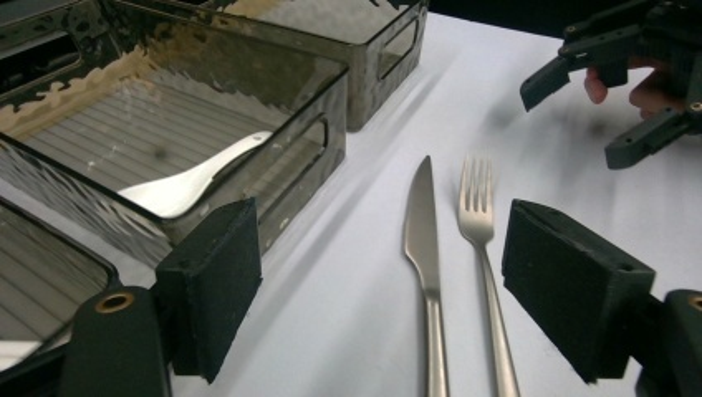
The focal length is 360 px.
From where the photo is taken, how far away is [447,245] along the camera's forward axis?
0.23m

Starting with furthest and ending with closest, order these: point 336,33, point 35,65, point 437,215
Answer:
point 336,33 → point 35,65 → point 437,215

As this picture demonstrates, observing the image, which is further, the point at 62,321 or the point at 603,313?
the point at 62,321

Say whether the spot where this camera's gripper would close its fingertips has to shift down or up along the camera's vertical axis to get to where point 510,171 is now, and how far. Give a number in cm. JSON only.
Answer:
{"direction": "up", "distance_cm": 2.9}

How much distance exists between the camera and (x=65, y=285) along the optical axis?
20.4 cm

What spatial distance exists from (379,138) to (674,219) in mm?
220

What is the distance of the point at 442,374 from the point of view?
0.586 ft

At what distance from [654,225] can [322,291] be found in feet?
0.77

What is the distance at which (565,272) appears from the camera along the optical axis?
3.01 inches

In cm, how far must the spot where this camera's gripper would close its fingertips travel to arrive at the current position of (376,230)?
12.7

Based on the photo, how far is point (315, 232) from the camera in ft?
0.78

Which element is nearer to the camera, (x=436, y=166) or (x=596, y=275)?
(x=596, y=275)

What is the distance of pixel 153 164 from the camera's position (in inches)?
10.87

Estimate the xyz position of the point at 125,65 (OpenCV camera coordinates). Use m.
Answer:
(-0.221, -0.130, 0.348)

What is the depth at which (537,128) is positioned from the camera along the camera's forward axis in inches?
12.46

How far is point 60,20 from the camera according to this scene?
29.9 cm

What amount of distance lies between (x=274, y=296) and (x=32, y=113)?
0.27 metres

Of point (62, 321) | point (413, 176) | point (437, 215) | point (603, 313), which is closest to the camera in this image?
point (603, 313)

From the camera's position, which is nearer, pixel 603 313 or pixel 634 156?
pixel 603 313

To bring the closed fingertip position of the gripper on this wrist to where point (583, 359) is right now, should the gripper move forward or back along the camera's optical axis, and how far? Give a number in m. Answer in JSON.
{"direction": "back", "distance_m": 0.041}

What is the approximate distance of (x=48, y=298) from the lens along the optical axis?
0.20 meters

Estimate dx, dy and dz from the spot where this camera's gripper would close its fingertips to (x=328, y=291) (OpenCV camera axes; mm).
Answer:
(-23, 47, 96)

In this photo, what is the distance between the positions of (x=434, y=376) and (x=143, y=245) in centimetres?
16.4

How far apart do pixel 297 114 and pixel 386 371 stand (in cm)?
14.2

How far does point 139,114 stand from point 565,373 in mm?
366

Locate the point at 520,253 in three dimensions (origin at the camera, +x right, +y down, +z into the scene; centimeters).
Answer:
(4.3, 1.4, 9.2)

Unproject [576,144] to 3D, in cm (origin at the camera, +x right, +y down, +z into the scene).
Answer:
(19.1, -4.6, 30.3)
